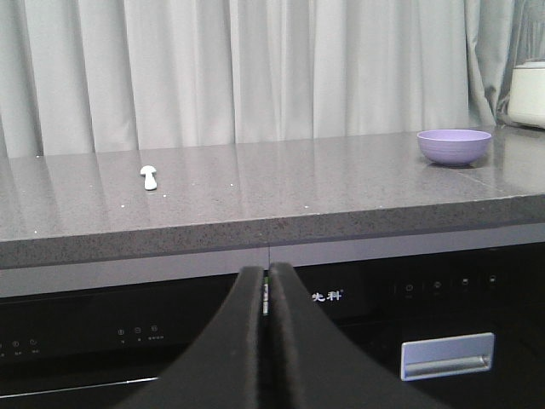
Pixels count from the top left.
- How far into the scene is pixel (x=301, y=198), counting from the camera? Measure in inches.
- Depth: 27.2 in.
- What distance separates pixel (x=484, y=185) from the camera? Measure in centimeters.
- Looks like 70.3 cm.
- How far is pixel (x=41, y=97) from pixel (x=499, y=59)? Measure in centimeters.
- roughly 129.7 cm
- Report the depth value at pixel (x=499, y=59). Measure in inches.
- 49.2 in.
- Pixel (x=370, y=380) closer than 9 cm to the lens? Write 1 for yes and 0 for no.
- 1
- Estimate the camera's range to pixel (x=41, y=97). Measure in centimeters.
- It's roughly 113.5 cm from the lens.
